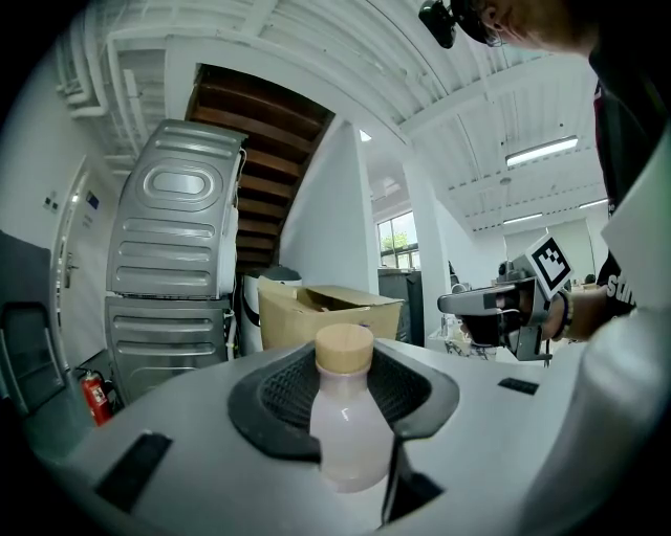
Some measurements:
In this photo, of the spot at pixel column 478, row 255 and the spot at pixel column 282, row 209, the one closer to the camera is the spot at pixel column 282, row 209.
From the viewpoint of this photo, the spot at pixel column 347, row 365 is 0.08 m away.
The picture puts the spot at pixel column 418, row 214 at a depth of 1.59 m.
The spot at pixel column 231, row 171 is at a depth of 0.60 m.
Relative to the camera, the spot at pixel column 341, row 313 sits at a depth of 0.53 m.
